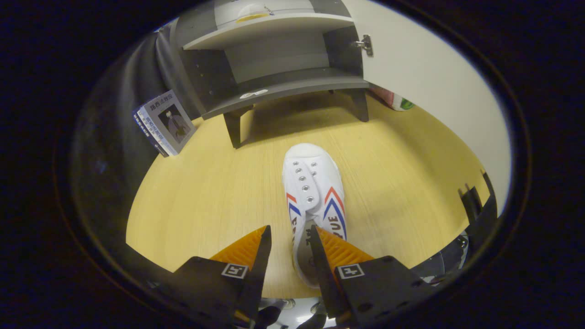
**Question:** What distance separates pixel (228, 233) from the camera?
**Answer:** 22.1 cm

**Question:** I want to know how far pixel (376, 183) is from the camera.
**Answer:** 22.9 cm

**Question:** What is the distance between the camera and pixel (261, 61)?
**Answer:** 35.1 cm

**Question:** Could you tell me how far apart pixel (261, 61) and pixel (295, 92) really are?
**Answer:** 29.4 cm

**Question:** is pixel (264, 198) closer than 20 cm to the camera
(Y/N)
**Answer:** N

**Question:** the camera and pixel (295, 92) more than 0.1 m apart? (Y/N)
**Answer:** Y

